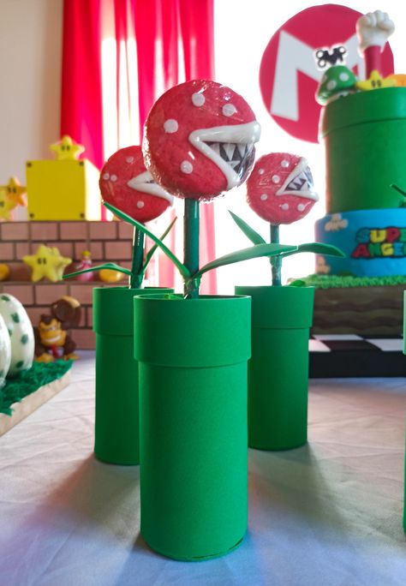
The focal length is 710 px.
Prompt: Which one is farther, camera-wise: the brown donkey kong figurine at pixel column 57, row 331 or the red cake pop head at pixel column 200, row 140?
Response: The brown donkey kong figurine

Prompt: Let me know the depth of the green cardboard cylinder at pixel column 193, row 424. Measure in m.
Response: Around 0.355 m

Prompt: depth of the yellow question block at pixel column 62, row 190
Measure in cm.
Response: Around 82.9 cm

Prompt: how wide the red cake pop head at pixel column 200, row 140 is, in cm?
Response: Around 6.0 cm

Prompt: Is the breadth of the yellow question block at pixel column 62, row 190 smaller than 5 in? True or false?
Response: True

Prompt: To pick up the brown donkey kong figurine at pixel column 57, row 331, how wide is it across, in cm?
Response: Around 4.1 cm

